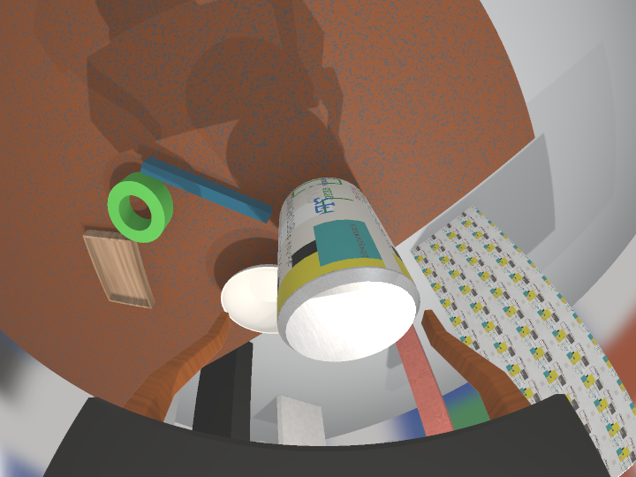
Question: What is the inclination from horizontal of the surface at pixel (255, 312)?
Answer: 38°

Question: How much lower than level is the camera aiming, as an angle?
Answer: 55°

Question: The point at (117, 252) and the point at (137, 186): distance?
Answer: 10 cm

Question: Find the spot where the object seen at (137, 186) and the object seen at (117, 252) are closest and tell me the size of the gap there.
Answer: 1 cm

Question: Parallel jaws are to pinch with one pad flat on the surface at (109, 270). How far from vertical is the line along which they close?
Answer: 0°

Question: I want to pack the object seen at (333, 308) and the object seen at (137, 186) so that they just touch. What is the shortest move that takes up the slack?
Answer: 9 cm

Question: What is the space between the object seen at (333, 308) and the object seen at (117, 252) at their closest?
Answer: 14 cm

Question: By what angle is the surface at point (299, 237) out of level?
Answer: 90°

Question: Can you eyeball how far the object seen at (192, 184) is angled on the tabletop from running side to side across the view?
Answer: 29°

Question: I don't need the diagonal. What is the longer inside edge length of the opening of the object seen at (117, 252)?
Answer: 9 cm

